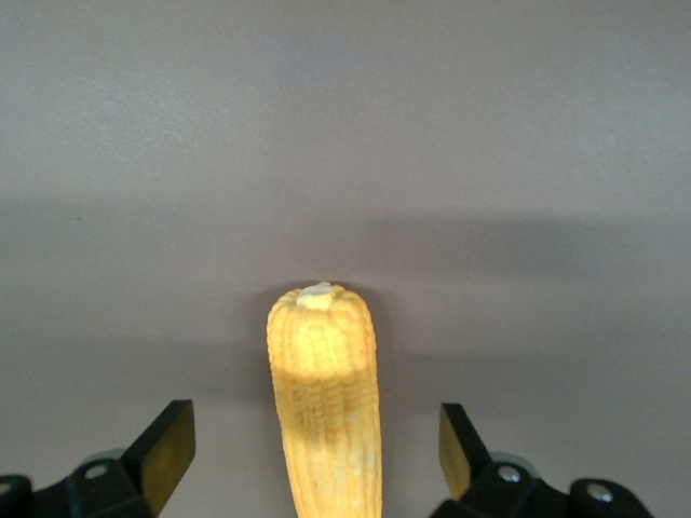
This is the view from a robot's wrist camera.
[request] The corn at column 320, row 329: lateral and vertical shift needed to align the TCP? Use a full sentence.
[reply] Centering the claw on the corn at column 320, row 329 means moving it 0.1 cm left and 2.9 cm up.
[request] What distance is the corn at column 320, row 329 from the camera at? Use a full sentence.
[reply] Measured from the camera, the corn at column 320, row 329 is 17.7 cm away.
